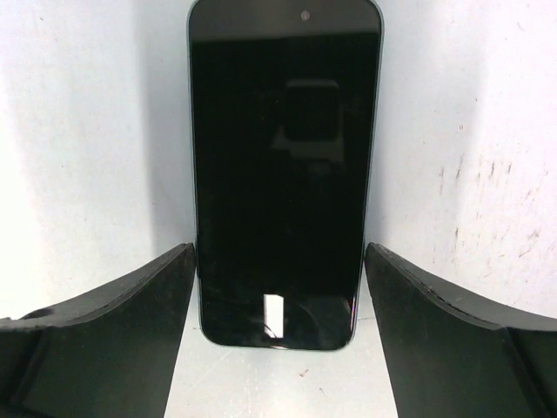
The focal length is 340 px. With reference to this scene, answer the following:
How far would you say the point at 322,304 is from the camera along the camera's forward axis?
15.2cm

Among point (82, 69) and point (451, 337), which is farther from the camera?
point (82, 69)

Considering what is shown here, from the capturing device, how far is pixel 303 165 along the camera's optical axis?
0.444 ft

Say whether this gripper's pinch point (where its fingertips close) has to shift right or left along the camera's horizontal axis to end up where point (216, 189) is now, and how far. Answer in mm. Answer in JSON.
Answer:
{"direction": "left", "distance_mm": 26}

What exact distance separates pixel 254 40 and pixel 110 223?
0.097 metres

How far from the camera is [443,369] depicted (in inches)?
3.10

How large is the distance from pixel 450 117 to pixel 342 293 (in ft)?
0.283

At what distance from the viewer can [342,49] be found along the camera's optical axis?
12.4 centimetres

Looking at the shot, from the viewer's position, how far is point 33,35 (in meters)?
0.129

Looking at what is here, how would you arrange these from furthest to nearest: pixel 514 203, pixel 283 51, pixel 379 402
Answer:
1. pixel 379 402
2. pixel 514 203
3. pixel 283 51

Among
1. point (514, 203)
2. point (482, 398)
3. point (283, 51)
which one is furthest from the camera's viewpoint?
point (514, 203)

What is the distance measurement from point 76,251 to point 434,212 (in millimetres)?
160

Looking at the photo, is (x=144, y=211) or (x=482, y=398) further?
(x=144, y=211)

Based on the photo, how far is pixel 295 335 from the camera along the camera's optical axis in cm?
15.7

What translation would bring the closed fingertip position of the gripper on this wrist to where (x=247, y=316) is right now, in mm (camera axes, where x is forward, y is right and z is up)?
(5, -15, -31)

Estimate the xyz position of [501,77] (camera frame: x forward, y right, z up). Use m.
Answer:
(0.133, 0.087, 0.053)

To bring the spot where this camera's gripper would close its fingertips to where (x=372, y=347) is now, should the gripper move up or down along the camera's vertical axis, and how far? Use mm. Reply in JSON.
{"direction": "down", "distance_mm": 49}

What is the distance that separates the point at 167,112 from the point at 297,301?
9.7 centimetres

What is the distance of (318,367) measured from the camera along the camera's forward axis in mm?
169

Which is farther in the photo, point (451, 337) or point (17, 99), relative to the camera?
point (17, 99)

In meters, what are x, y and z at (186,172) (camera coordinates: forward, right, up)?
(0.143, -0.040, 0.016)

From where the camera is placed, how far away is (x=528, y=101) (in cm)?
13.5

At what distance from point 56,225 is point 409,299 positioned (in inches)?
5.80

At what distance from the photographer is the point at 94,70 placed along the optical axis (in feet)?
0.433

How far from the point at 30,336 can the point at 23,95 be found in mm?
122

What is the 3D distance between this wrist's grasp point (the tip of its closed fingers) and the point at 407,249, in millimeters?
57

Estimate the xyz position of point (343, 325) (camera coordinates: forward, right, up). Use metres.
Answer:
(0.155, 0.028, -0.052)
